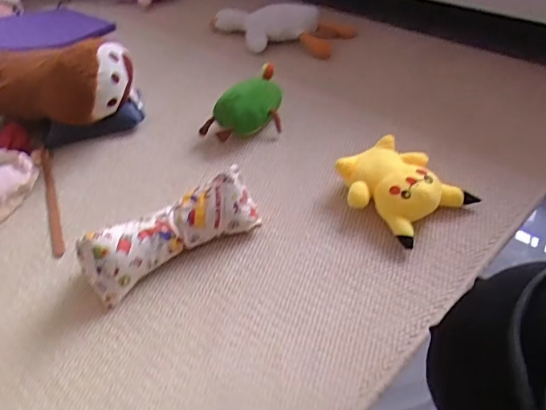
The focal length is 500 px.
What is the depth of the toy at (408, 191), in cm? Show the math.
Edge pixels: (335, 163), (480, 200)
Real size ~ 27.4 cm
Size in the image = sqrt((480 - 335)**2 + (200 - 163)**2) = 150 px
Depth = focal length * real size / size in the image = 500 * 27.4 / 150 = 91.3 cm
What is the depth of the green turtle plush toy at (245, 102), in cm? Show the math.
Edge pixels: (198, 130), (281, 130)
Real size ~ 18.8 cm
Size in the image = 281 - 198 = 83 px
Depth = focal length * real size / size in the image = 500 * 18.8 / 83 = 113.3 cm
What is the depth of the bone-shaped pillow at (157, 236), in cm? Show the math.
Edge pixels: (84, 276), (252, 197)
Real size ~ 31.9 cm
Size in the image = sqrt((252 - 84)**2 + (276 - 197)**2) = 186 px
Depth = focal length * real size / size in the image = 500 * 31.9 / 186 = 85.8 cm
